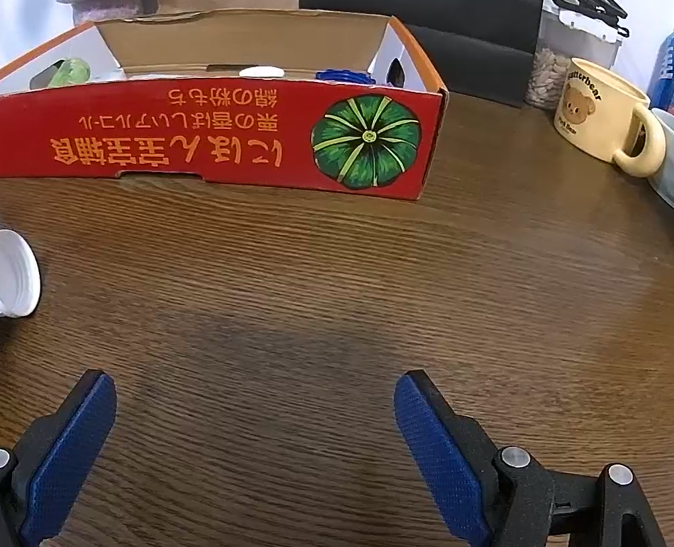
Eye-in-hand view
**Is point (534, 297) more distant from the camera than 40 cm?**
No.

**how far is it point (533, 413) to point (534, 297)
Answer in cm. Just the number.**
6.7

**How far away from the viewer does point (398, 454) sit? Answer in cm. Just the number.**
13.5

**More than 40 cm between the camera and point (557, 185)?**
No.

**Give the depth of point (189, 207) relative to the camera. Answer in cm. Just the number.**
21.7

**How much distance lies between point (398, 454) and point (557, 185), point to point? Answer in cm. Just the number.**
24.6

**Tell me how far it is between point (189, 207) and point (251, 226). Answer in cm. Just the number.**
4.0

**Give me the depth of point (332, 19). Answer in cm. Just the number.**
34.5

